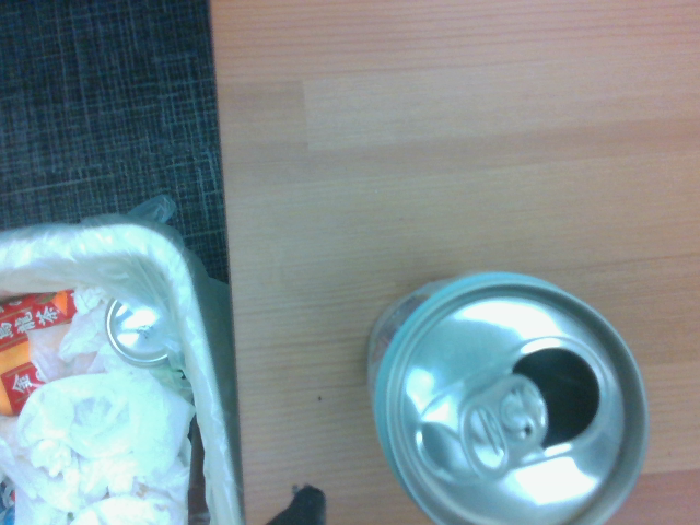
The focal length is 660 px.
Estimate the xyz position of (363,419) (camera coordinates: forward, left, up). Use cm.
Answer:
(25.0, -0.5, -5.9)

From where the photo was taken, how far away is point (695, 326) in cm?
25.7

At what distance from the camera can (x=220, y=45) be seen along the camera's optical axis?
25.8 centimetres

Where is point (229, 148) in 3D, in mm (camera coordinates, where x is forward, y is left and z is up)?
(255, 46, 45)

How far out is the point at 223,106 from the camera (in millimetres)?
255

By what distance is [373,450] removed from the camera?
25.0cm

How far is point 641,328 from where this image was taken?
0.841 ft

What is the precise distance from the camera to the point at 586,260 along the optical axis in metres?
0.258

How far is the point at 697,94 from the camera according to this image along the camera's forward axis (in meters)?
0.263

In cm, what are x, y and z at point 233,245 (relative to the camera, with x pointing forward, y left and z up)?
(25.2, 4.4, 0.7)

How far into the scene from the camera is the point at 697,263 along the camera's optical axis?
259 millimetres

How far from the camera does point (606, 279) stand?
0.257 meters
